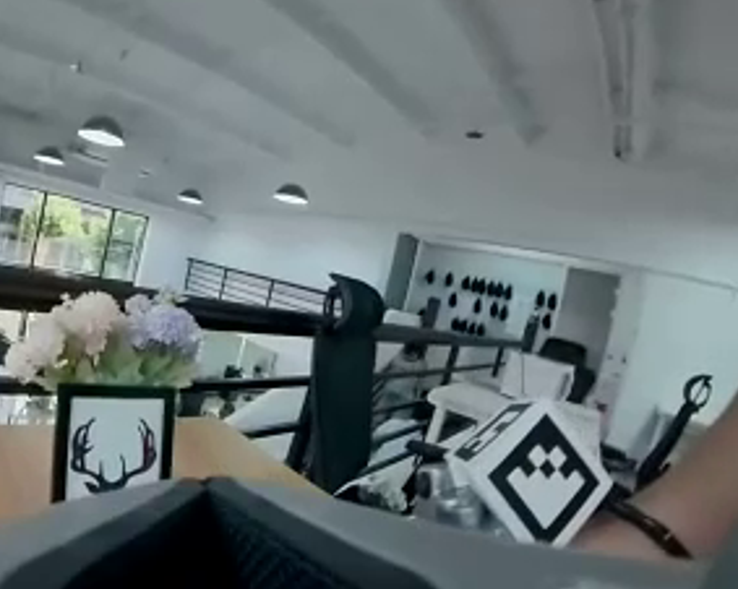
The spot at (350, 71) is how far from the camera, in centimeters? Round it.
441 centimeters
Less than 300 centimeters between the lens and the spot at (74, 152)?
no
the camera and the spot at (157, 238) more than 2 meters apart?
yes
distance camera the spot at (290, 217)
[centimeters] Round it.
671 centimeters
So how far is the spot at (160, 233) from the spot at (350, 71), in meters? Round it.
3.76 meters
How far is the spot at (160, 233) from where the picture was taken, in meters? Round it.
5.63 meters
